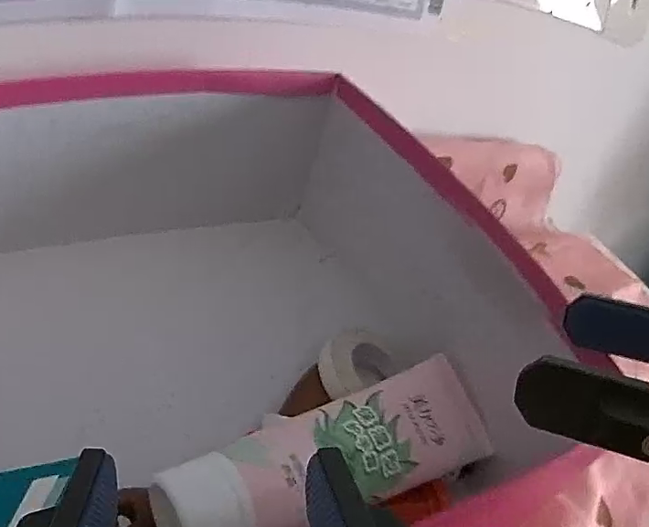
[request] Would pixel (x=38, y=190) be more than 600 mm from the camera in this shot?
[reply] no
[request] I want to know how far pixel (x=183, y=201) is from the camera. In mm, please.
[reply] 320 mm
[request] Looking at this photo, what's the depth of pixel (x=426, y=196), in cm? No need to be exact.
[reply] 27 cm
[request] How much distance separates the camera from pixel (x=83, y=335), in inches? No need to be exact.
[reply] 10 in
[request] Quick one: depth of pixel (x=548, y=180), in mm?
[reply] 493 mm
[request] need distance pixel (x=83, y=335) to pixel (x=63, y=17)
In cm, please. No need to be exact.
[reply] 17 cm
